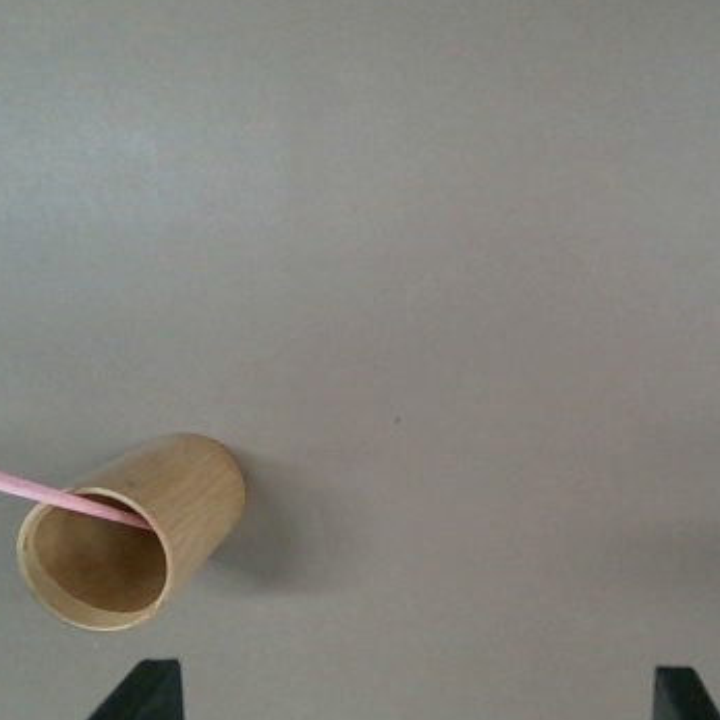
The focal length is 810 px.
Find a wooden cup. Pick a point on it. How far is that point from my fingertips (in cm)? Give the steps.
Where the fingertips would meet: at (425, 683), depth: about 16.4 cm
Wooden cup: at (102, 573), depth: about 45.8 cm
Ahead = object depth - fingertip depth = 45.8 - 16.4 = 29.4 cm
Right of the fingertips: about -20.4 cm
Down from the fingertips: about 4.5 cm
Distance = sqrt(ahead^2 + right^2 + down^2) = sqrt(29.4^2 + (-20.4)^2 + 4.5^2) = 36.1 cm
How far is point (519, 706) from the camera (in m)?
0.563
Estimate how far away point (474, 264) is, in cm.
50.9
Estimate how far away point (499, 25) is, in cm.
48.3
